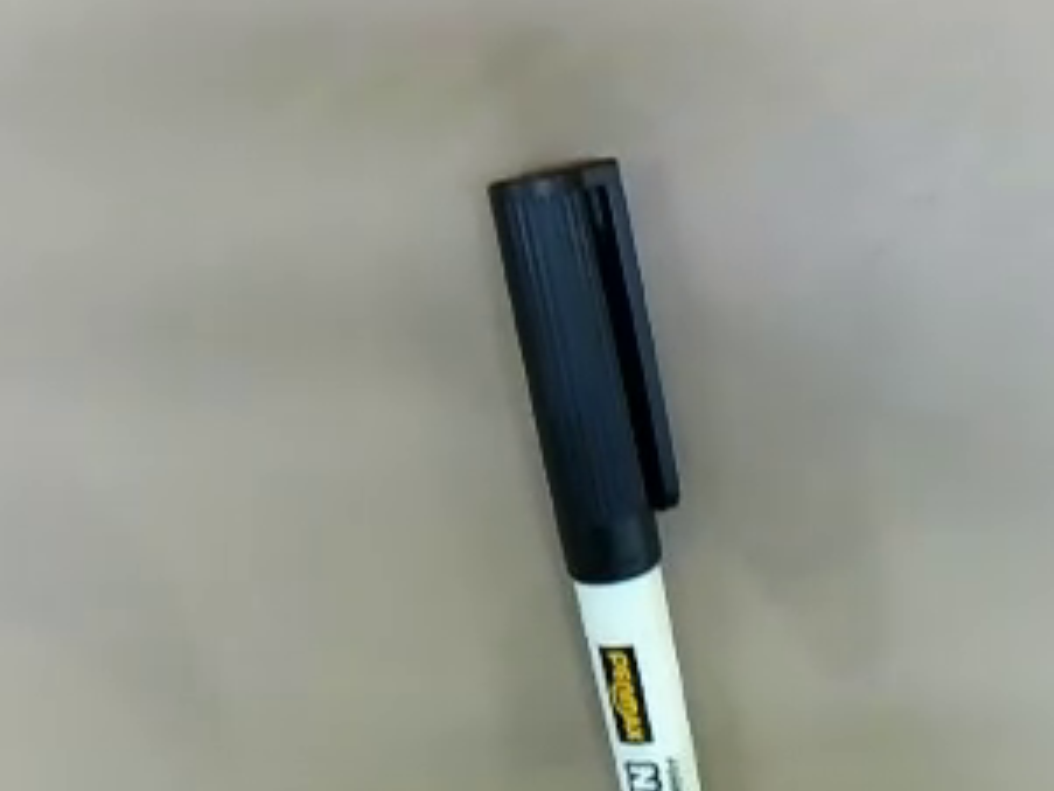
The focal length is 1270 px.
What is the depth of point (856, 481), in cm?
16.5
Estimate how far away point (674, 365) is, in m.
0.160
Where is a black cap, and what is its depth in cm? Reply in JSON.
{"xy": [562, 218], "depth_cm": 14.6}
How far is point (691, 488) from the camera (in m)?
0.166
